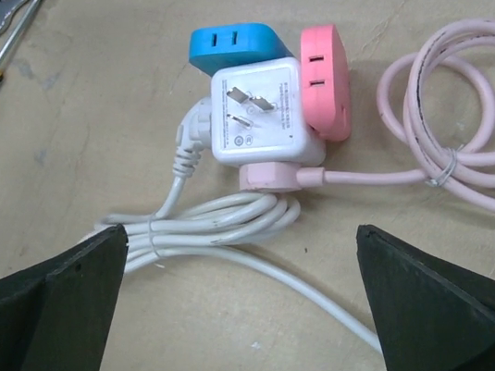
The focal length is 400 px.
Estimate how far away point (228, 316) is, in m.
0.277
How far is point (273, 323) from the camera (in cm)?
26.4
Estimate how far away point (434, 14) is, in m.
0.247
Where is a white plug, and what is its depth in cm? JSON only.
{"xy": [263, 132], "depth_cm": 21.8}
